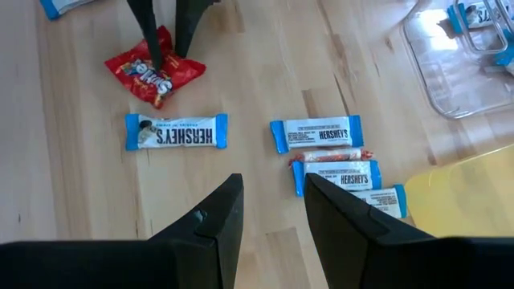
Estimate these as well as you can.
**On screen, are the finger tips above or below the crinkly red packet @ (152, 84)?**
Below

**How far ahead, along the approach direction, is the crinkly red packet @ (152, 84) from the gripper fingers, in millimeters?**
Approximately 154 mm

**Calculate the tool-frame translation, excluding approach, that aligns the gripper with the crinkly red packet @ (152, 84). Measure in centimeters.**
11 cm to the left, then 2 cm up

